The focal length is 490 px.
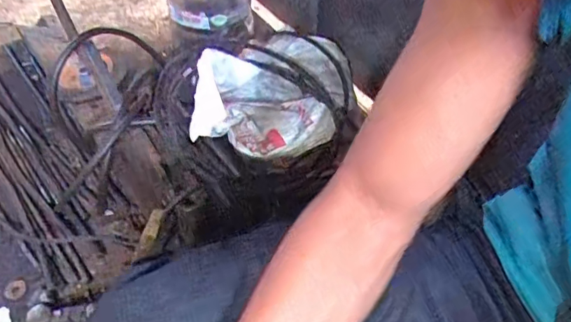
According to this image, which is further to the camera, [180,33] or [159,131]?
[180,33]

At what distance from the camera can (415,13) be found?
4.244ft

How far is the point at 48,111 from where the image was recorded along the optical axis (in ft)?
4.020

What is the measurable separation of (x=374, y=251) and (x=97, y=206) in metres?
0.946

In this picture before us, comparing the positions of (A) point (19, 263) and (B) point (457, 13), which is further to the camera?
(A) point (19, 263)

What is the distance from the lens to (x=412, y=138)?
0.319 m

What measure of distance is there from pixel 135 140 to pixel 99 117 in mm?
283

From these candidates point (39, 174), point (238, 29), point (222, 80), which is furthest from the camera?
point (238, 29)

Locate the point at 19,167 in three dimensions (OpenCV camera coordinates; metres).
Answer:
(-0.640, 0.016, 1.175)

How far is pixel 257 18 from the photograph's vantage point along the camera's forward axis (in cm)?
137.4

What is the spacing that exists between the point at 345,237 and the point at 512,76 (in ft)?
0.532

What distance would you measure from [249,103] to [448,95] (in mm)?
659

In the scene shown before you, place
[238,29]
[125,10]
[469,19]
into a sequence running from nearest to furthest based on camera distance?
1. [469,19]
2. [238,29]
3. [125,10]

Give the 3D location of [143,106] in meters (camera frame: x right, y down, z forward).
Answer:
(-0.318, -0.123, 1.093)

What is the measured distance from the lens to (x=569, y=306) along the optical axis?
0.368 metres

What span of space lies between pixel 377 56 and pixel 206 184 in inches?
23.26

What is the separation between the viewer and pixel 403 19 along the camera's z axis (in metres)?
1.271

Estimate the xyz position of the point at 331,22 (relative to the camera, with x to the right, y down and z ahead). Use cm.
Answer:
(11.1, -33.7, 118.9)

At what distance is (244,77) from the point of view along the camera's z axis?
0.954 metres

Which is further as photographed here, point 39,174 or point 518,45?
point 39,174

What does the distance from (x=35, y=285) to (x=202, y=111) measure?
49.8 cm

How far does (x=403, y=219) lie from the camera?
14.06 inches

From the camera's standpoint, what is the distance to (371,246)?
0.368m
